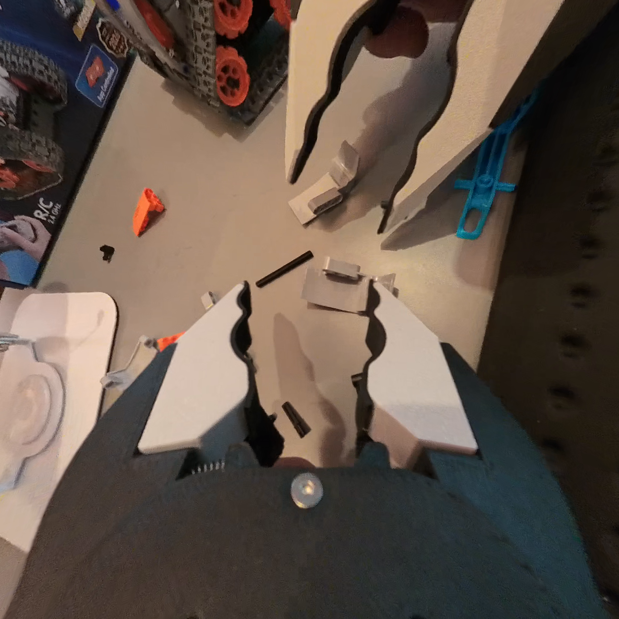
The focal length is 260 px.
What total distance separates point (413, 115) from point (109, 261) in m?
0.296

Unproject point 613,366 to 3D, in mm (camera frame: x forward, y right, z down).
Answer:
(104, 122, 23)

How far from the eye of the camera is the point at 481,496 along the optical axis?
0.052 meters

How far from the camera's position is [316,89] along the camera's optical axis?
113mm

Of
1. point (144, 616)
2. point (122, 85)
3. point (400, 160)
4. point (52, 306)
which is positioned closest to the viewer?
point (144, 616)

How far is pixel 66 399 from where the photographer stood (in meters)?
0.240

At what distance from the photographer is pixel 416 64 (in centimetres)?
18.2

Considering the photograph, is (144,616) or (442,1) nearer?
(144,616)

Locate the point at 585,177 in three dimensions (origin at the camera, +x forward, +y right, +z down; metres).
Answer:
(0.119, 0.126, -0.060)

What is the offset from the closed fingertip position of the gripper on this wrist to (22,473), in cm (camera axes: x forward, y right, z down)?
(9.0, -26.7, 16.8)

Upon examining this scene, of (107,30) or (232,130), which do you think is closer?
(232,130)

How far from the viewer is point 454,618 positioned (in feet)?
0.119

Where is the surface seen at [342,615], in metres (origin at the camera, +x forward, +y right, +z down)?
(0.036, 0.005, 0.043)

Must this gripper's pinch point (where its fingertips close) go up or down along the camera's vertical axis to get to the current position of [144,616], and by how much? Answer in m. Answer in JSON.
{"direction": "down", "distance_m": 0.058}

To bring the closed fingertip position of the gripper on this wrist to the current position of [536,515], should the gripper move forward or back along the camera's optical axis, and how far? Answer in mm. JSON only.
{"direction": "back", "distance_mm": 103}

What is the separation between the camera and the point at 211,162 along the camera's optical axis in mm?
235

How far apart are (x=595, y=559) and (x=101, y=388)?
1.037 feet

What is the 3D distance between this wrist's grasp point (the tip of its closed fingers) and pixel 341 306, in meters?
0.029

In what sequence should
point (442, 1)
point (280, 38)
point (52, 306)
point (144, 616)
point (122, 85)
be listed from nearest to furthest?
1. point (144, 616)
2. point (442, 1)
3. point (280, 38)
4. point (52, 306)
5. point (122, 85)

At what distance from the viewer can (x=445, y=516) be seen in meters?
0.046

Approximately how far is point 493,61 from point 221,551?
15.5 cm

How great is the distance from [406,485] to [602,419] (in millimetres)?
111

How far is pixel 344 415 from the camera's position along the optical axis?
0.513 feet

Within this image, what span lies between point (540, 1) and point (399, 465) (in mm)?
143

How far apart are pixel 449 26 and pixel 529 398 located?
24.1 cm

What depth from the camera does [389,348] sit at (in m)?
0.087

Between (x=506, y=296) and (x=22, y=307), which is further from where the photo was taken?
(x=22, y=307)
